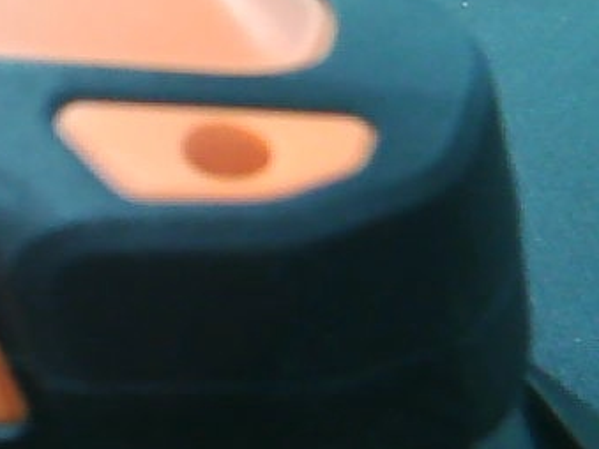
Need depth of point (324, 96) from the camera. 6.2 cm
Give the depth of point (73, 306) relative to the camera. 5.5 cm
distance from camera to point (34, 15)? 6.4 cm
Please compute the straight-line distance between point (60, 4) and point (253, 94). 1.7 cm
